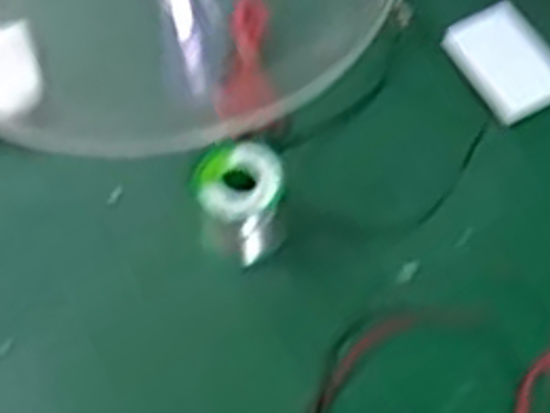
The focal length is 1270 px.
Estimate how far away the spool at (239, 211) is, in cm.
80.1
